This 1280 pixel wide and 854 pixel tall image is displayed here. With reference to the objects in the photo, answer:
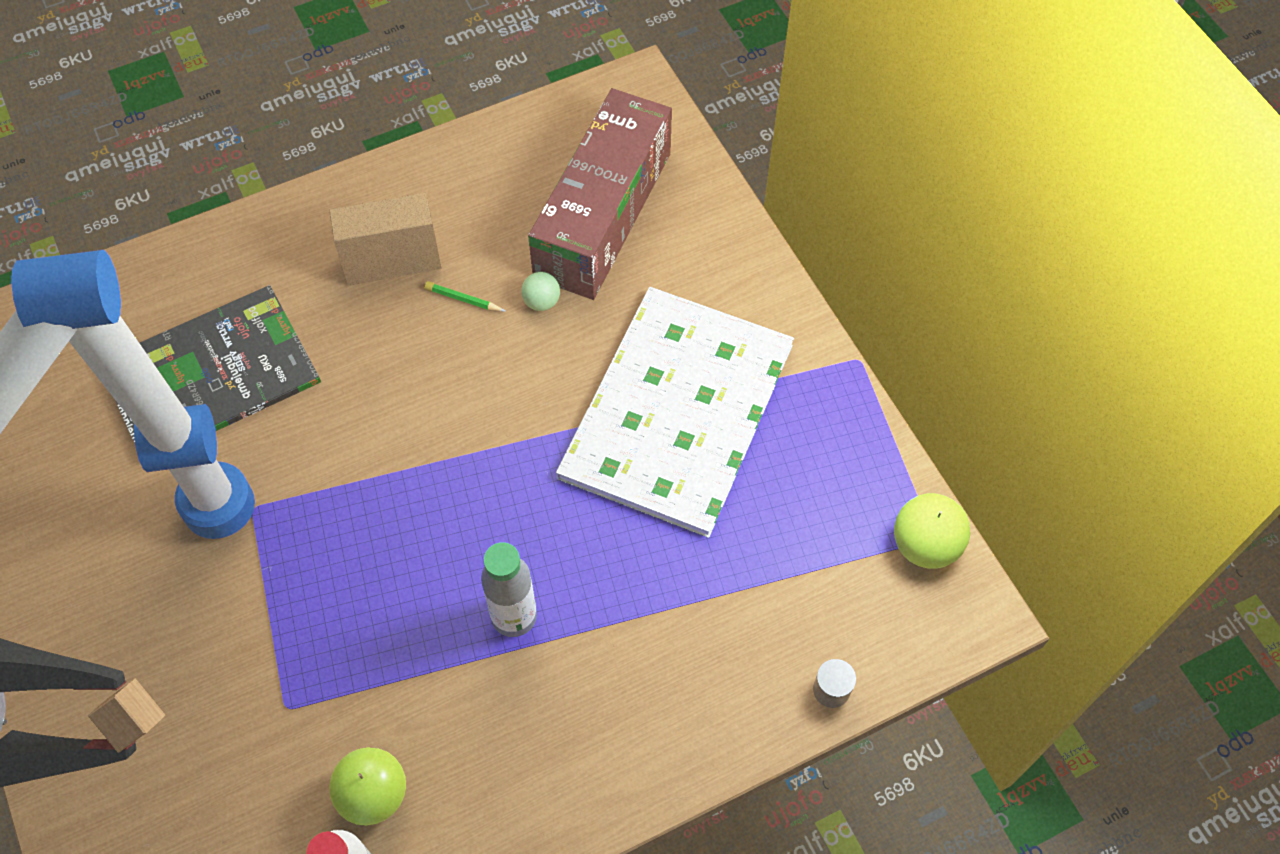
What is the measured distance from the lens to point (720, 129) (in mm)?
2721

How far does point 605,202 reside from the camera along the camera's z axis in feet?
4.645

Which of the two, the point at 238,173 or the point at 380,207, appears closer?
the point at 380,207

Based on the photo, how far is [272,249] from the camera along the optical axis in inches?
58.35

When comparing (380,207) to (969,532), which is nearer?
(969,532)

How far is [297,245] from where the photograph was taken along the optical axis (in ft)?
4.871

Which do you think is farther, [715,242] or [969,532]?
[715,242]

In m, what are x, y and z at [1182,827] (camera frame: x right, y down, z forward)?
(0.816, 0.602, 2.094)

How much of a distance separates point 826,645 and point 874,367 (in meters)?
0.706

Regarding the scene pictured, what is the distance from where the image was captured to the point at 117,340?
3.339 ft

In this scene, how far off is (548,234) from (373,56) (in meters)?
1.577

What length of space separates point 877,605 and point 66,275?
29.66 inches

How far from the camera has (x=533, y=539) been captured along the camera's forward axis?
132.4cm

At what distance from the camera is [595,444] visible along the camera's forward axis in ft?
4.444

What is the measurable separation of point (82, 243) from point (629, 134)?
1.526 m

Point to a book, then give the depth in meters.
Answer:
(233, 359), 1.406 meters

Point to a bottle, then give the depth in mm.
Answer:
(508, 590), 1186 mm

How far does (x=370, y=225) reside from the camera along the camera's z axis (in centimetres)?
139.8

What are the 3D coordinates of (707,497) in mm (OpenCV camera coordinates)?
(64, 67, 1328)
